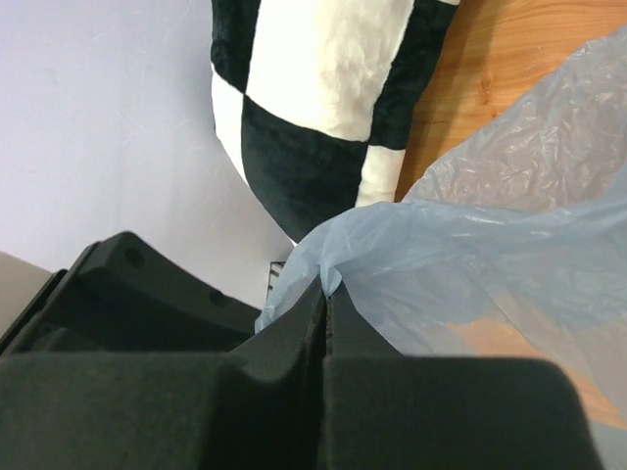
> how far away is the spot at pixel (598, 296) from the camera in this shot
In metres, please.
0.27 metres.
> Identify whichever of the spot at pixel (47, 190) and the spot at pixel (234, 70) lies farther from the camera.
The spot at pixel (47, 190).
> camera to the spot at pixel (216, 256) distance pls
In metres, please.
0.72 metres.
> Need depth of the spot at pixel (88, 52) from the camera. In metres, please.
0.56 metres.
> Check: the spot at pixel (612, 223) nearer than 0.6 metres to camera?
Yes.
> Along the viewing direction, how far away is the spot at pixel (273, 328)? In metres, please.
0.10 metres.
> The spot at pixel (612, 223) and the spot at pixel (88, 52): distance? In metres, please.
0.61 metres.
